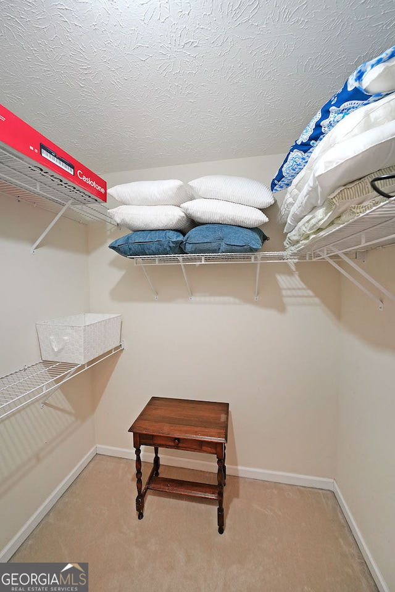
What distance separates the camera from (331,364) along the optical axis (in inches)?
64.1

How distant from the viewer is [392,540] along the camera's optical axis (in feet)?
3.43

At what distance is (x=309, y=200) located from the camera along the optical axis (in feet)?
2.74

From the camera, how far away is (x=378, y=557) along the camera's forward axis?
1.14 metres

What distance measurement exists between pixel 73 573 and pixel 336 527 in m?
1.46

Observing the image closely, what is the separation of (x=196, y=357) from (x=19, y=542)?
142 centimetres

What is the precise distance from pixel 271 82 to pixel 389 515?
200 centimetres

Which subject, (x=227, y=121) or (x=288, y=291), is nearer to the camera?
(x=227, y=121)

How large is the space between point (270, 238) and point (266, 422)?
1338 millimetres

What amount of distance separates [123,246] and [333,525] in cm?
213

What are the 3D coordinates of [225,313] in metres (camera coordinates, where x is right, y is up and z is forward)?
(0.21, -0.13, 1.74)

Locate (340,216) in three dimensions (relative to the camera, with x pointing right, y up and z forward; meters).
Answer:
(0.50, 0.28, 0.82)

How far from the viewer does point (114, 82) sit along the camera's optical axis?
3.36 feet

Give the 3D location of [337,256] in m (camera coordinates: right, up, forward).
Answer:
(0.90, 0.25, 1.53)

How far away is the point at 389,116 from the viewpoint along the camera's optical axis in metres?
0.61

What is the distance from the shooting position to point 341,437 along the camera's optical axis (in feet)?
5.19

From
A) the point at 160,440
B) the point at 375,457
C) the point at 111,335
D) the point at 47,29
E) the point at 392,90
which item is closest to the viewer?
the point at 392,90

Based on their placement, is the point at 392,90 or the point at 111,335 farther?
the point at 111,335

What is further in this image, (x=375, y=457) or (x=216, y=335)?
(x=216, y=335)

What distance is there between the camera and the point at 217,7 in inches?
29.9

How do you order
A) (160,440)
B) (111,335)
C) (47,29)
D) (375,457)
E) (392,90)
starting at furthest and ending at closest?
(111,335), (160,440), (375,457), (47,29), (392,90)

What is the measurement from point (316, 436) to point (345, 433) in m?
0.22

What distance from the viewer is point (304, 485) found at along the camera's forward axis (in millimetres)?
1695
